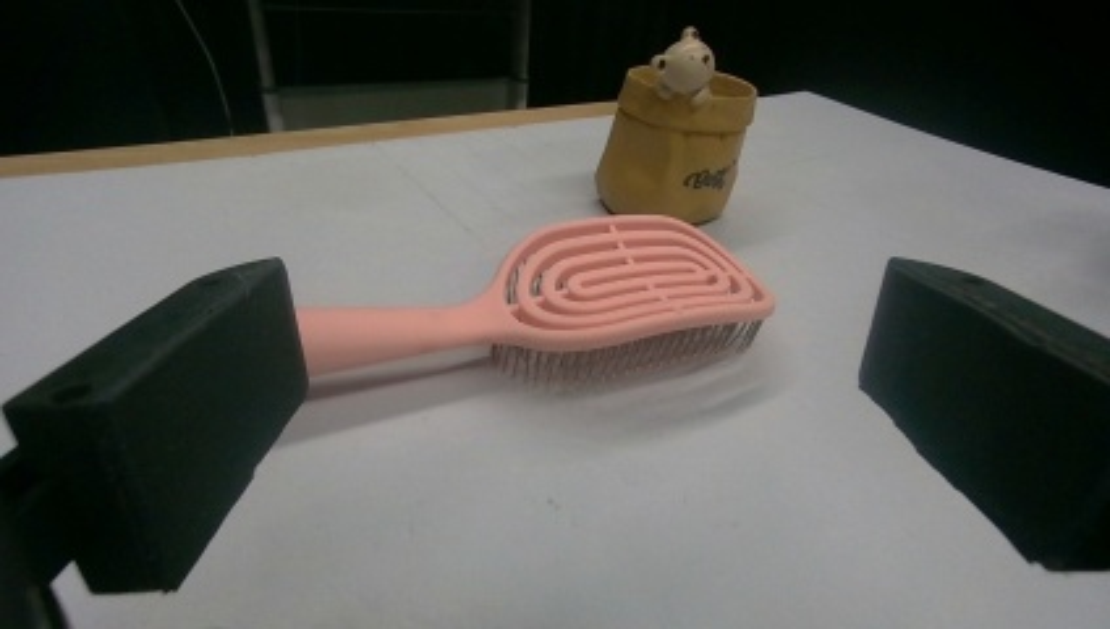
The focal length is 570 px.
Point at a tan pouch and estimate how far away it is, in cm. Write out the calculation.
Location: (668, 163)
Opposite edges: (614, 127), (737, 163)
Apparent size = √((737 - 614)² + (163 - 127)²) = 128 px
Physical size ≈ 7.5 cm
Distance = focal length × physical size / apparent size = 570 × 7.5 / 128 = 33.4 cm
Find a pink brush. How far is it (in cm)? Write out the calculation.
Location: (619, 294)
Opposite edges: (520, 243), (551, 382)
Apparent size = √((551 - 520)² + (382 - 243)²) = 142 px
Physical size ≈ 5.8 cm
Distance = focal length × physical size / apparent size = 570 × 5.8 / 142 = 23.3 cm
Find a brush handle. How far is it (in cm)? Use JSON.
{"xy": [352, 336], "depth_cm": 19.4}
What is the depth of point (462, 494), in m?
0.17
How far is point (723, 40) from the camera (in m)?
1.46
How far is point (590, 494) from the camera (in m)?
0.18
